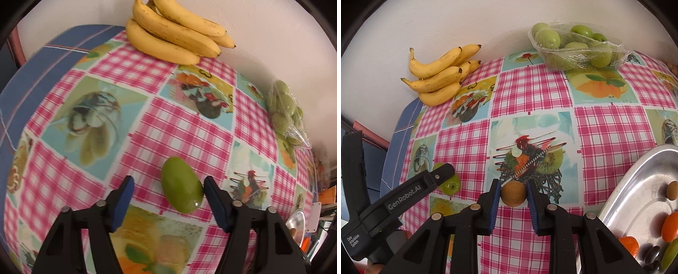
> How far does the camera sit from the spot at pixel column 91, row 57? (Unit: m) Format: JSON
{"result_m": 0.168}
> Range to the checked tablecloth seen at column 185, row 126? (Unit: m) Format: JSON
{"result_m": 0.160}
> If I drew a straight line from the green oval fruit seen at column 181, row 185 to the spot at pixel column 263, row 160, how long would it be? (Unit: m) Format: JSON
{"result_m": 0.168}
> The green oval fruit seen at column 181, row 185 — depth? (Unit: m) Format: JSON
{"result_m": 0.105}
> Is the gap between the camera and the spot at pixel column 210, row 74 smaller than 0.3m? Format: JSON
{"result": true}
